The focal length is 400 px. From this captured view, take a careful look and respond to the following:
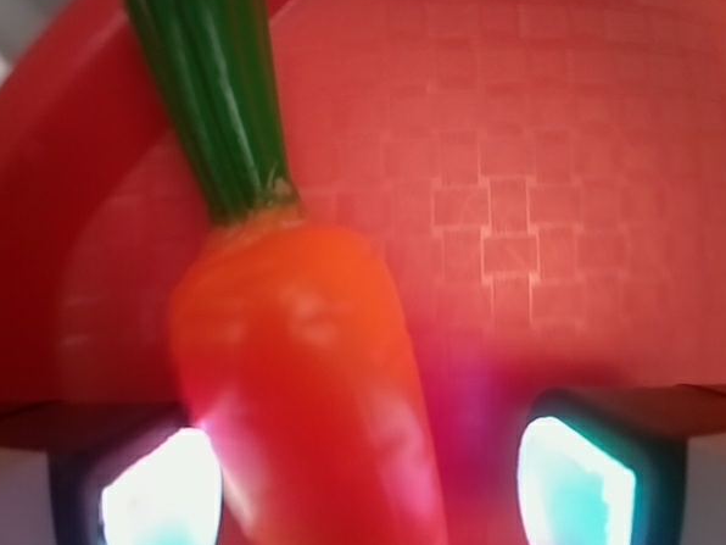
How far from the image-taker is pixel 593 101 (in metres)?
0.078

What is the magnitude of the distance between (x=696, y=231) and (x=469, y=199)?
0.163 ft

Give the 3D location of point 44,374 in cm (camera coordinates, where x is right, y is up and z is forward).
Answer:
(-5.9, -1.9, 6.8)

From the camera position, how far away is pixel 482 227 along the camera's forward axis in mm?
77

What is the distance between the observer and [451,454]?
7.8cm

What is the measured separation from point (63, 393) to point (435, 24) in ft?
0.323

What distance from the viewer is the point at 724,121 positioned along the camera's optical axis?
80 millimetres

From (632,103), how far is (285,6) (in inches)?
2.77

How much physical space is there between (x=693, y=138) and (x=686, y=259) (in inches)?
0.99

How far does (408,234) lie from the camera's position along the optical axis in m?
0.076

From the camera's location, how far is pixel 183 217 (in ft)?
0.230

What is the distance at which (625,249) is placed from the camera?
0.079 metres

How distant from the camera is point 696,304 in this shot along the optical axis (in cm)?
8.1

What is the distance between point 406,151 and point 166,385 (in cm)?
6.2

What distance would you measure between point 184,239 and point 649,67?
0.098m

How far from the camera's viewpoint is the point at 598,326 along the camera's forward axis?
0.079 meters

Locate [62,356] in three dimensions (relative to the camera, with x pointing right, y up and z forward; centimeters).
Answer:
(-5.5, -1.5, 6.9)

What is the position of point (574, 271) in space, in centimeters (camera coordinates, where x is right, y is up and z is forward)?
(4.2, 0.0, 7.9)
